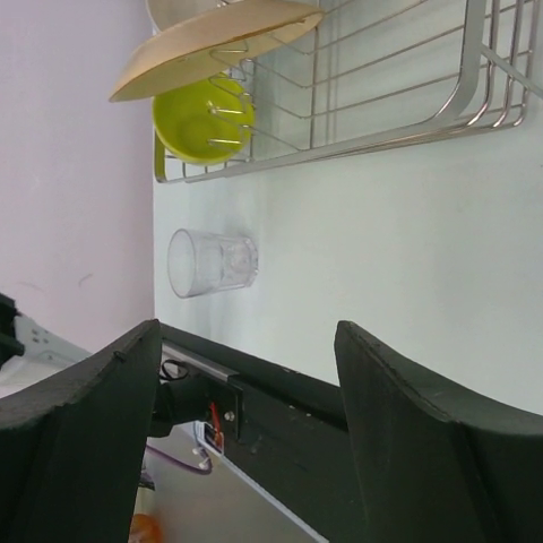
Operator: In a left-right mirrored copy of this photo, which side shows the dish rack @ column 473, row 91, left or right?
Robot: left
Operator: After mirroring the image top-to-bottom, is the dish rack @ column 473, row 91 on the right or left side?
Robot: right
